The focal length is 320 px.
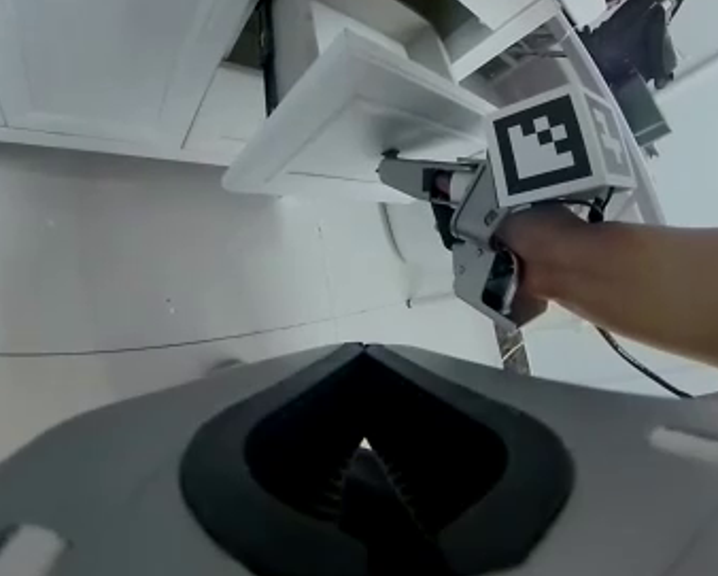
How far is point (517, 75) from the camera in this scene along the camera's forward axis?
3.294ft

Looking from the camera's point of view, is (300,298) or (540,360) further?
(540,360)

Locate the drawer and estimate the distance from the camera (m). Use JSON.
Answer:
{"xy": [351, 105], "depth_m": 0.205}

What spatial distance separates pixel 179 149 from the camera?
48.5 cm

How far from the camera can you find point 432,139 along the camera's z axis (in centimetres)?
28.3

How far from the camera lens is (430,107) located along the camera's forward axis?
225 millimetres

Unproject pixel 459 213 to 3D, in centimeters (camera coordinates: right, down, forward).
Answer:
(7.2, -5.0, 21.6)

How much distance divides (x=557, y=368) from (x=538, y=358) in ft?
0.306

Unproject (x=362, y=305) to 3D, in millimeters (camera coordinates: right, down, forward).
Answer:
(9, 49, 940)

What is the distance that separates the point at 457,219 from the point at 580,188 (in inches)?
3.35

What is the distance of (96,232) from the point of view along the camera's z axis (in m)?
0.530

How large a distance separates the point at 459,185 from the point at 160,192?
2.172 feet

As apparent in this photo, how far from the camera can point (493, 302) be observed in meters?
0.233

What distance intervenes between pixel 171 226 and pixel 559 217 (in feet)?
2.306

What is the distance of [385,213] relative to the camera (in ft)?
3.417

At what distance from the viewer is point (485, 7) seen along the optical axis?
286 millimetres

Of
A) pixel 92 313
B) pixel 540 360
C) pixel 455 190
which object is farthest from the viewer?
pixel 540 360

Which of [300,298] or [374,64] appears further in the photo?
[300,298]
